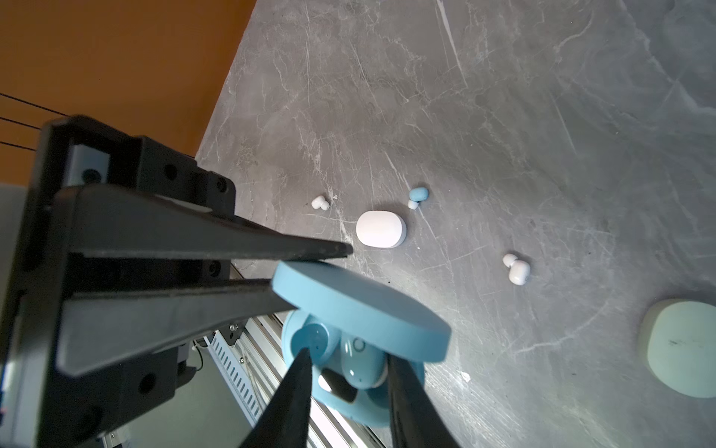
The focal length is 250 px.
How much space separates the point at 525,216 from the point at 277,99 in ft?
1.368

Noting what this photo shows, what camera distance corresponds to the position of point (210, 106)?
600 millimetres

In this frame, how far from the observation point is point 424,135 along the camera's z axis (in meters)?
0.307

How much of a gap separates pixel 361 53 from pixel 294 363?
396 millimetres

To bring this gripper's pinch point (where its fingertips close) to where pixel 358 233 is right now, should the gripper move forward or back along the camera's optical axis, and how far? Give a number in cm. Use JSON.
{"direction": "forward", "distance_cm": 21.3}

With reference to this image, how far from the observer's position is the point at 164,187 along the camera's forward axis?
4.32 inches

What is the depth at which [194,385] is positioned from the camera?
47.3cm

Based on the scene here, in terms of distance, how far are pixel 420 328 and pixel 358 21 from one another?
1.445 feet

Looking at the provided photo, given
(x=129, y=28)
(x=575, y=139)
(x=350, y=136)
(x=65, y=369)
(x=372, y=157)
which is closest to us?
(x=65, y=369)

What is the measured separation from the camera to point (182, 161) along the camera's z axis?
0.386 feet

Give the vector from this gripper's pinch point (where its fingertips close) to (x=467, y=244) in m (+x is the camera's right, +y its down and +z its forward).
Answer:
(0.125, -0.025, 0.173)

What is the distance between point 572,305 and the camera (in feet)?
0.721

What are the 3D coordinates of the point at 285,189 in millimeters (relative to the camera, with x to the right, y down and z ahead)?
(-107, -45, 415)

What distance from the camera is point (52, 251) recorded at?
70 mm

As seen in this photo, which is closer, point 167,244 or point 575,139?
point 167,244

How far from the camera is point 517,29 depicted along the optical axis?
0.269m

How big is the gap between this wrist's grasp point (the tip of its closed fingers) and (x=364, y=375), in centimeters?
1.3

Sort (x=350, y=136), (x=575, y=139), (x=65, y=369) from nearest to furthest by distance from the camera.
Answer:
(x=65, y=369), (x=575, y=139), (x=350, y=136)

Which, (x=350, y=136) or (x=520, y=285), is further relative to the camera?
(x=350, y=136)

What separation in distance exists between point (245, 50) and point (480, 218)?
551mm

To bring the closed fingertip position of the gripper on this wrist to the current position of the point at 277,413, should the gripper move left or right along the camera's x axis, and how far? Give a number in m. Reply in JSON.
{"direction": "left", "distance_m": 0.020}

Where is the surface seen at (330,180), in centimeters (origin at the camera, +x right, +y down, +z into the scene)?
(-2.8, -5.3, 37.1)

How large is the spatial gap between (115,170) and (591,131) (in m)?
0.343

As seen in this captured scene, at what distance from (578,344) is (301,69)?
1.607 ft

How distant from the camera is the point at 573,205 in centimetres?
22.8

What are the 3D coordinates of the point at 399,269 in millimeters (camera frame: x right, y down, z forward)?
(59, 57, 302)
